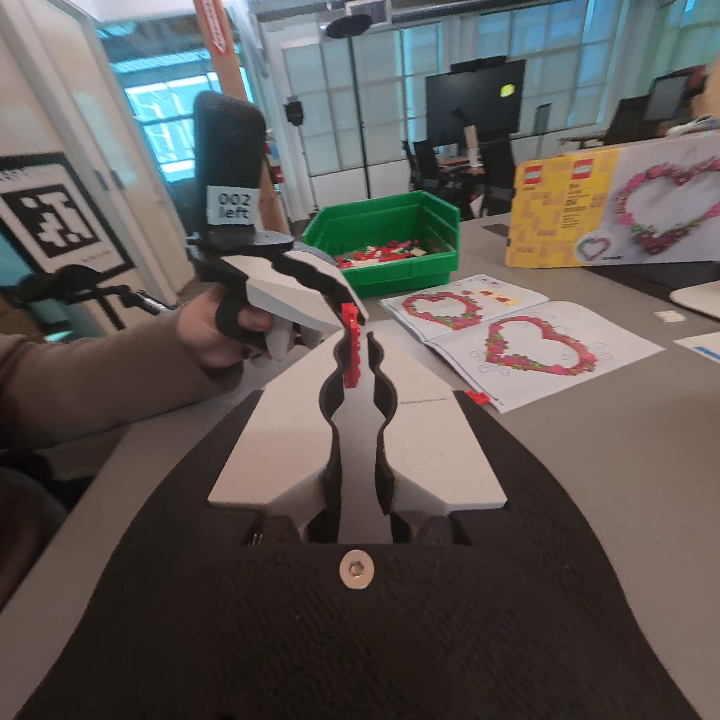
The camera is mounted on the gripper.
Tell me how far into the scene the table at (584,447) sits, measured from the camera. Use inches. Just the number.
7.8

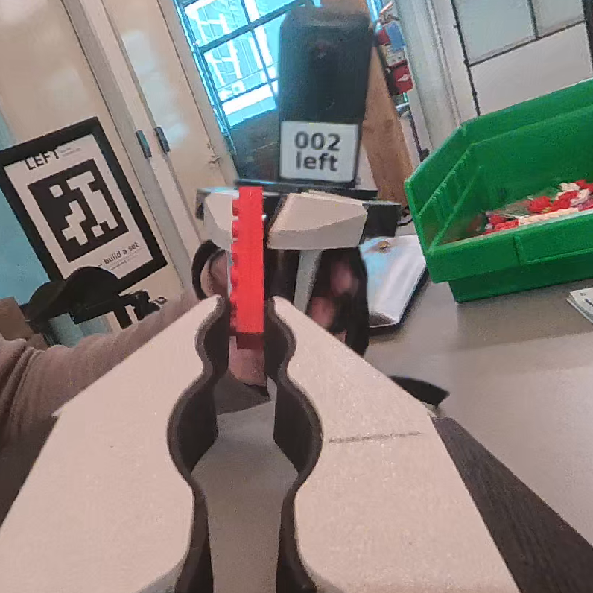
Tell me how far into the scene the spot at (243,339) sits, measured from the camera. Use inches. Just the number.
5.6

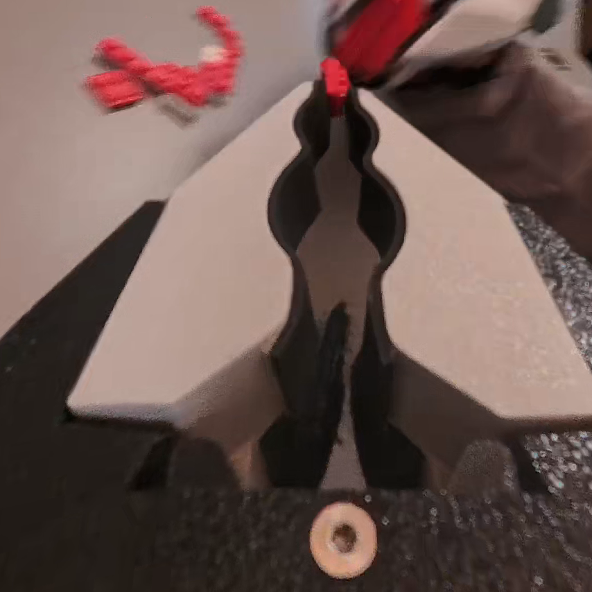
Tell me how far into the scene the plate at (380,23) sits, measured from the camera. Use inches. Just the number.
5.8

